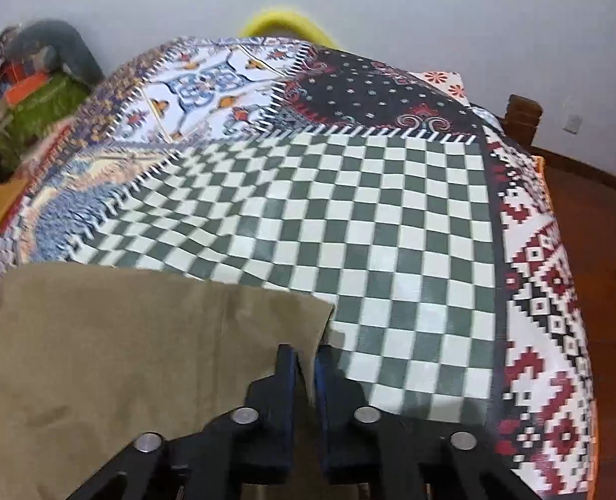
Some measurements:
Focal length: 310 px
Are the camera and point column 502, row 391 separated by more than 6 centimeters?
yes
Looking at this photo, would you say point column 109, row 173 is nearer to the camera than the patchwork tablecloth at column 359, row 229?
no
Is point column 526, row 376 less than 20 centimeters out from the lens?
yes
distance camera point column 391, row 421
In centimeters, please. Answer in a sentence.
In camera coordinates, point column 391, row 421 has a depth of 6.9 centimeters.
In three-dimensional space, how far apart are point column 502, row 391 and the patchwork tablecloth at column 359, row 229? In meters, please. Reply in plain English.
Straight-line distance, point column 502, row 391 to the patchwork tablecloth at column 359, row 229: 0.118 meters.
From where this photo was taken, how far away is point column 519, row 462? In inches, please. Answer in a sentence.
The estimated depth of point column 519, row 462 from the camera is 3.3 inches.
